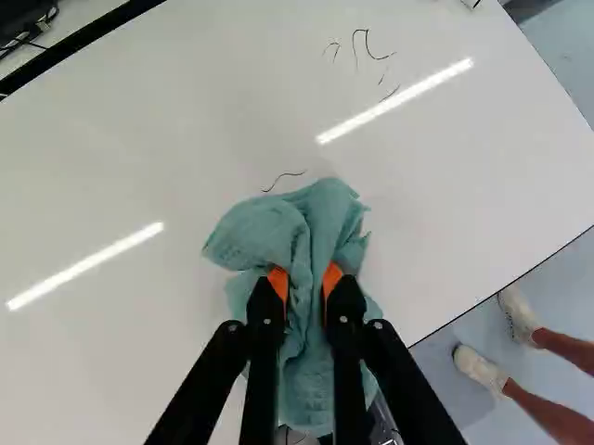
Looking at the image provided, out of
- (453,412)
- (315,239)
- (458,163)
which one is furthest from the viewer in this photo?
(453,412)

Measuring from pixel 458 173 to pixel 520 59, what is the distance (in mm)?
205

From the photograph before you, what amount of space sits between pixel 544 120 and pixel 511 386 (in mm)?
1128

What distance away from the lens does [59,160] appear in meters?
0.298

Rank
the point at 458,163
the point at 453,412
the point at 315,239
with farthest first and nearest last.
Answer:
the point at 453,412, the point at 458,163, the point at 315,239

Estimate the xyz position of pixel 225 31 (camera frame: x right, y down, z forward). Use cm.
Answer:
(-11.6, -29.0, 31.6)

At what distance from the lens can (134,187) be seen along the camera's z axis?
0.296 m

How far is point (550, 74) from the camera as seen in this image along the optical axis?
30.7 centimetres

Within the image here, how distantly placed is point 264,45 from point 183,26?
0.126 meters

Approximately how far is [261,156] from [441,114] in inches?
10.05

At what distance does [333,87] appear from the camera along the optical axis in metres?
0.308

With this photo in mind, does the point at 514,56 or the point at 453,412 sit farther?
the point at 453,412

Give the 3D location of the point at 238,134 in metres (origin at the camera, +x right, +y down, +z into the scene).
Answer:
(-0.091, -0.133, 0.303)

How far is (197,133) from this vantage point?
303 millimetres

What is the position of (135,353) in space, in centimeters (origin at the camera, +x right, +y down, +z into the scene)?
(-21.5, 15.5, 27.5)

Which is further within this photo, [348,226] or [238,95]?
[238,95]

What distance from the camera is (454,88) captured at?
307 mm

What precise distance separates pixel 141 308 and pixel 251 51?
382mm

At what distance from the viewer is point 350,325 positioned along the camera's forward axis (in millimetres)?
111

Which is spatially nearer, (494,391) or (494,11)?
(494,11)

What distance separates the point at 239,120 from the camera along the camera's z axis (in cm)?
30.5

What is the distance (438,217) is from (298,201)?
0.768ft

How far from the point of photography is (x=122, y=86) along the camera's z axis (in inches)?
12.15
